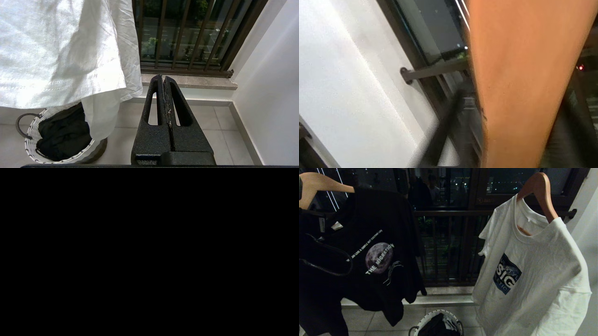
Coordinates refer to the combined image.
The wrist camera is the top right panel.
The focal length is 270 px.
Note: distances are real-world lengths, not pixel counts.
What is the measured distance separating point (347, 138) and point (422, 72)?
0.388 m

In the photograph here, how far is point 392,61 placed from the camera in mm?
1142

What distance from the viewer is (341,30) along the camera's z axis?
1.049 m

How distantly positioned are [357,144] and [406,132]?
0.205 metres

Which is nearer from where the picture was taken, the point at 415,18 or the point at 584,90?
the point at 584,90

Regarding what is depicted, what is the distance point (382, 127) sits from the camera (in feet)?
3.751

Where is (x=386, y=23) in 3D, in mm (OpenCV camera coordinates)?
(-240, -241, 1123)

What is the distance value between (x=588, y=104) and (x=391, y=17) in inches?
31.67

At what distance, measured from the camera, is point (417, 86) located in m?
1.192

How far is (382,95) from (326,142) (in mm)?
266

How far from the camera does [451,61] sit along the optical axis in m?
0.966

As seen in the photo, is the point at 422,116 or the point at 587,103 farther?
the point at 422,116

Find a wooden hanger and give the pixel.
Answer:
(525, 83)

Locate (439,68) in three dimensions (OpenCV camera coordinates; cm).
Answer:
(-2.8, -5.6, 101.0)

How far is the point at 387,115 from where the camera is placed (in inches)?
45.17

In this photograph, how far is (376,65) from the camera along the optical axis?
111.5 cm

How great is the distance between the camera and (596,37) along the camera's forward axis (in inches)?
22.42

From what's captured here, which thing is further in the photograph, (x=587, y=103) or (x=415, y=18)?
(x=415, y=18)
